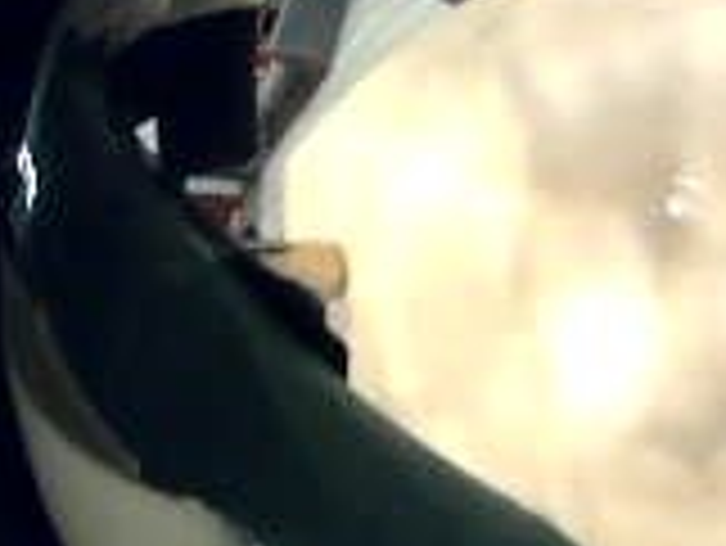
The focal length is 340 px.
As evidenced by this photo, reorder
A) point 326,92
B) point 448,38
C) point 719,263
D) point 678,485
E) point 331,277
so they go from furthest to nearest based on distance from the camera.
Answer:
1. point 326,92
2. point 331,277
3. point 448,38
4. point 678,485
5. point 719,263

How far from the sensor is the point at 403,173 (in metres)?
0.52

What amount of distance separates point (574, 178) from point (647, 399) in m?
0.22

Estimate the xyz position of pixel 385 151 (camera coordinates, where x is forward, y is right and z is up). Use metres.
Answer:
(0.572, 0.024, 0.191)

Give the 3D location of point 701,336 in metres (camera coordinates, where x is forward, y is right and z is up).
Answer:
(0.162, 0.238, -0.054)

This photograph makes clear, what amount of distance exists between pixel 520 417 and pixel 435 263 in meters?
0.22

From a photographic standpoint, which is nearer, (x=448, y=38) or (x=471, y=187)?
(x=471, y=187)

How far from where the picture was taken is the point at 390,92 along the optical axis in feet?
1.91

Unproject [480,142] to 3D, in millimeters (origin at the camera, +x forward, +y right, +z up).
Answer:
(383, 123, 156)

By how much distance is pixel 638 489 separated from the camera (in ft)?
0.69

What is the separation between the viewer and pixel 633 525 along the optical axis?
213mm

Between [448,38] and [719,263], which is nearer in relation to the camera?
[719,263]

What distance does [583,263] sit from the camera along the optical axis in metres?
0.26

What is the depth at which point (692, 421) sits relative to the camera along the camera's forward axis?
0.17m

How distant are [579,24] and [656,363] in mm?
363

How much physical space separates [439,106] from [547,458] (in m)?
0.47

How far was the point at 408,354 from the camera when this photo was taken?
508mm

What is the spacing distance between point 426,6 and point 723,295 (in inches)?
90.19

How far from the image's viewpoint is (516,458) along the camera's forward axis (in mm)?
341

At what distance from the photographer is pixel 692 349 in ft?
0.55

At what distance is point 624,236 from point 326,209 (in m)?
0.62

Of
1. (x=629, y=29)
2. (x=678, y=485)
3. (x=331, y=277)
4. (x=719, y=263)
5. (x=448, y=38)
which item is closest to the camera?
(x=719, y=263)
